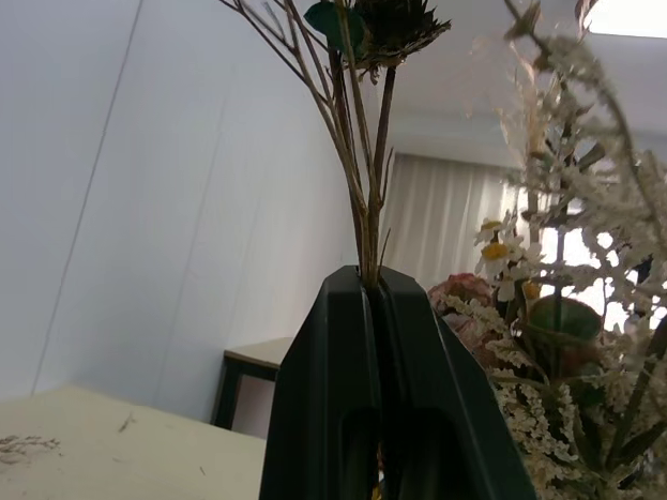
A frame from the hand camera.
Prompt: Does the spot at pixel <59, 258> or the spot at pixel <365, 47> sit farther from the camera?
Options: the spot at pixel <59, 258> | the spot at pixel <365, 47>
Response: the spot at pixel <59, 258>

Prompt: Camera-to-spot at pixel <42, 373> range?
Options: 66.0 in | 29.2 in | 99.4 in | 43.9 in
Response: 29.2 in

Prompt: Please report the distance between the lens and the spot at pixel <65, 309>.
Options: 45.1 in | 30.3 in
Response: 30.3 in

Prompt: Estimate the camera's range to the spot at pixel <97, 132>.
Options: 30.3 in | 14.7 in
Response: 30.3 in

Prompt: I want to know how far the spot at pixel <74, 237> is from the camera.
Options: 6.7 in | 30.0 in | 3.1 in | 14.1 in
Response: 30.0 in

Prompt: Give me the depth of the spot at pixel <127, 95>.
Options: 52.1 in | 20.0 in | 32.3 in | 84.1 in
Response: 32.3 in

